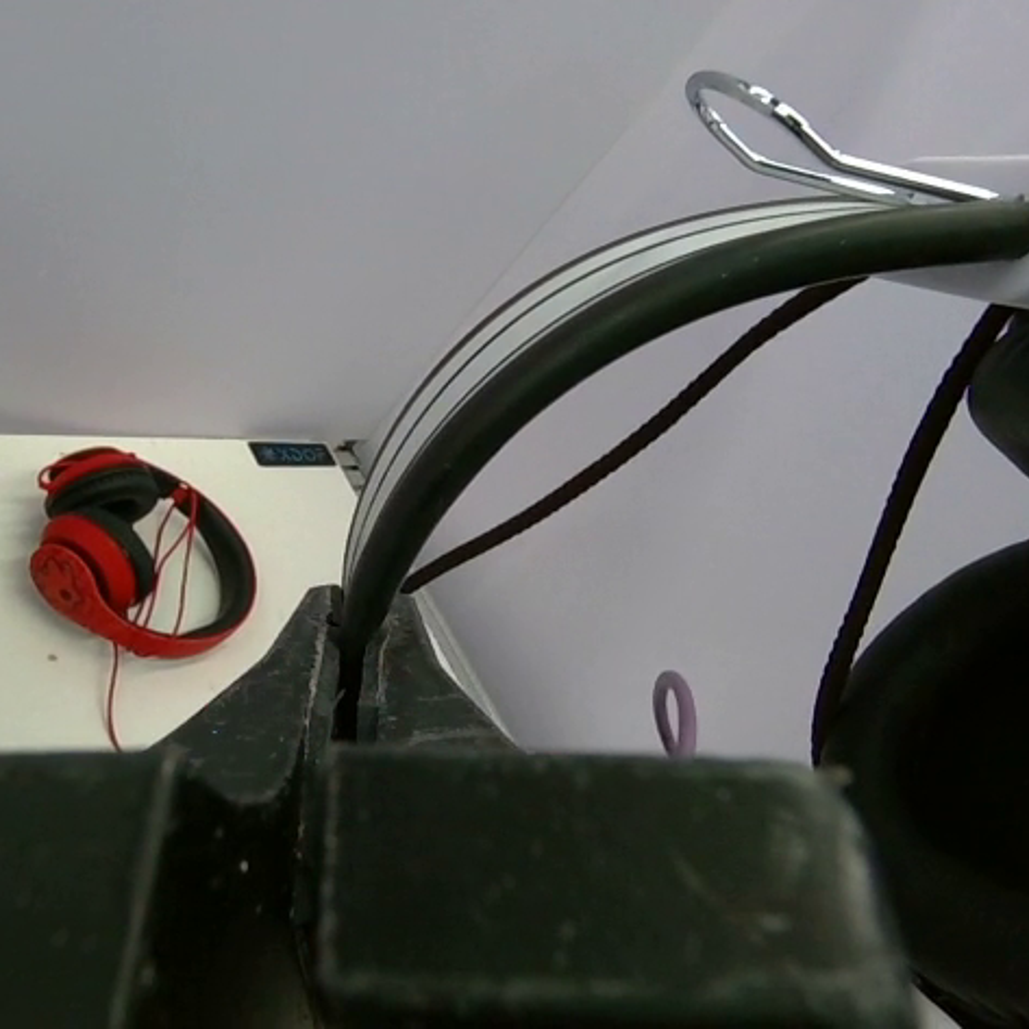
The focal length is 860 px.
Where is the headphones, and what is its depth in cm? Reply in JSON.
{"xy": [92, 566], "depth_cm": 61.5}
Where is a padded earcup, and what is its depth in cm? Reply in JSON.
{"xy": [966, 734], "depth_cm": 15.4}
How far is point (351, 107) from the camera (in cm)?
62.5
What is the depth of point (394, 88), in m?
0.629
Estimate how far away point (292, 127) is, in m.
0.616
